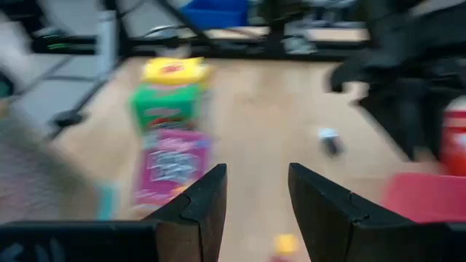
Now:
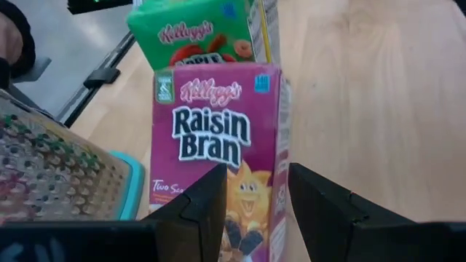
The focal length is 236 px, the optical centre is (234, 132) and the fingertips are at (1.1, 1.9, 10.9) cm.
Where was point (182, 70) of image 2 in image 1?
[161, 133]
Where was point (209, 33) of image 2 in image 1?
[176, 113]
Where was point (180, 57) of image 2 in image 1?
[155, 123]
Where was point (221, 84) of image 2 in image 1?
[183, 141]
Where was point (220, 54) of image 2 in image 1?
[180, 123]
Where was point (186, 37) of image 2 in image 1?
[162, 113]
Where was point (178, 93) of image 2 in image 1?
[157, 144]
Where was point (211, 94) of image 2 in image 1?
[176, 146]
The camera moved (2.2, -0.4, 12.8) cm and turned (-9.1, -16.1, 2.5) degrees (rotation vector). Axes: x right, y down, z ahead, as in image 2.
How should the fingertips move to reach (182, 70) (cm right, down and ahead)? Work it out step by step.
Match in image 1: (161, 133)
Lens distortion: small
Corrected for the turn = (161, 133) rotated by (9.1, 16.1, -2.5) degrees = (229, 97)
Shift in x = 229 - 182 = 47 px
Pixels from centre = 229 - 234 = -5 px
Depth = (focal length * move right - pixels from centre * move ahead) / shift = (236 * 2.2 - (-5) * 12.8) / 47 = (519.2 - (-64)) / 47 = 583.2 / 47 = 12.4 cm
Right of the camera = (x - centre x) * depth / focal length = (182 - 234) * 12.4 / 236 = -2.7 cm
Down from the camera = (y - centre y) * depth / focal length = (70 - 132) * 12.4 / 236 = -3.3 cm
From the fingertips = (right, down, depth) - fingertips = (-2.7, -3.3, 12.4) - (1.1, 1.9, 10.9) = (-3.8, -5.2, 1.5) cm
Between the fingers? no
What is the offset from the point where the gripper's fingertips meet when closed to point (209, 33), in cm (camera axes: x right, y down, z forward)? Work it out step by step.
Match in image 1: (176, 113)
Lens distortion: small
Corrected for the turn = (176, 113) rotated by (9.1, 16.1, -2.5) degrees = (241, 76)
Shift in y = 76 - 33 = 43 px
Pixels from centre = 76 - 132 = -56 px
Depth = (focal length * move down - pixels from centre * move ahead) / shift = (236 * (-0.4) - (-56) * 12.8) / 43 = (-94.4 - (-716.8)) / 43 = 622.4 / 43 = 14.5 cm
Right of the camera = (x - centre x) * depth / focal length = (209 - 234) * 14.5 / 236 = -1.5 cm
Down from the camera = (y - centre y) * depth / focal length = (33 - 132) * 14.5 / 236 = -6.1 cm
From the fingertips = (right, down, depth) - fingertips = (-1.5, -6.1, 14.5) - (1.1, 1.9, 10.9) = (-2.6, -8.0, 3.6) cm
Between the fingers? no
